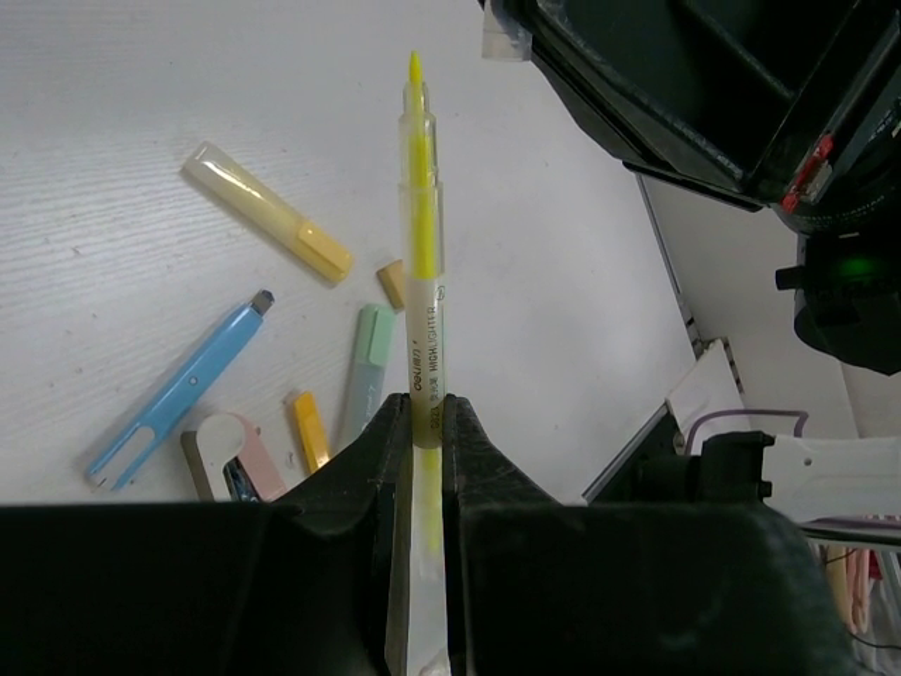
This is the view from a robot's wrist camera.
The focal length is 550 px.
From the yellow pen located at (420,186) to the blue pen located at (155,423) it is 0.238 metres.
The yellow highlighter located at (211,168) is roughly 0.024 metres across.
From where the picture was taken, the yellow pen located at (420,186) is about 0.118 metres away.
